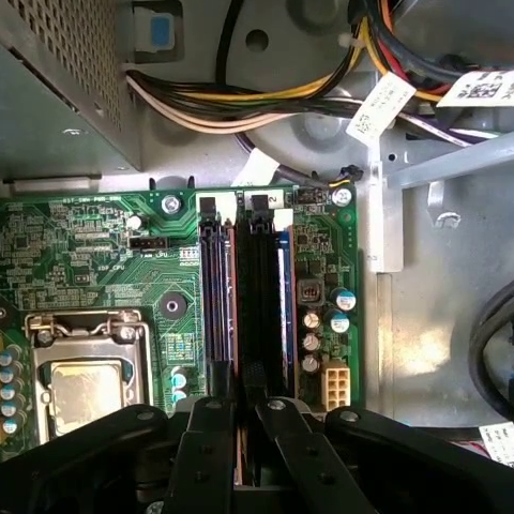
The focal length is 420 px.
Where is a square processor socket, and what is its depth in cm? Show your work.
Pixel: (92, 382)
Edge pixels: (52, 399), (124, 394)
Span in pixels = √((124 - 52)² + (399 - 394)²) = 72 px
True span ≈ 3.1 cm
Distance = focal length × true span / span in pixels = 420 × 3.1 / 72 = 18.1 cm
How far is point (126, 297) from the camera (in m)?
0.182
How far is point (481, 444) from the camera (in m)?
0.176
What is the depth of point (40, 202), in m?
0.180
